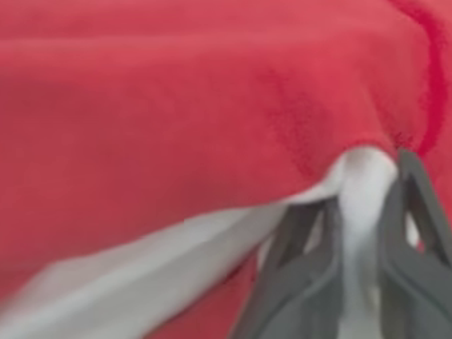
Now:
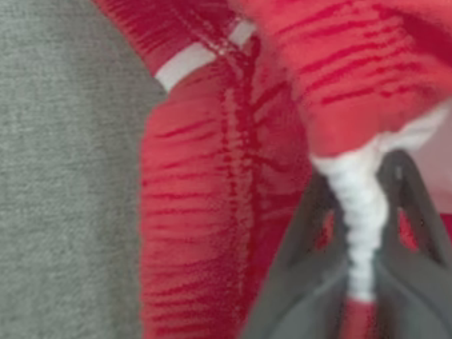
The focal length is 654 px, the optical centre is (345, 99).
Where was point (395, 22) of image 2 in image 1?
moved
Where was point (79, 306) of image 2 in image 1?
out of view
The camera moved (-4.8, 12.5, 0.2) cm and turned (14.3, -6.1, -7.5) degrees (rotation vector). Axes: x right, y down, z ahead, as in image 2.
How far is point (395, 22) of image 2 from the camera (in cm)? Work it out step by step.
Match in image 1: it moved, so can't triangulate
Estimated depth ≈ 9.1 cm
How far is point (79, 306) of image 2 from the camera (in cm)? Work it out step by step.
Match in image 1: out of view, so can't triangulate
Estimated depth ≈ 12.0 cm
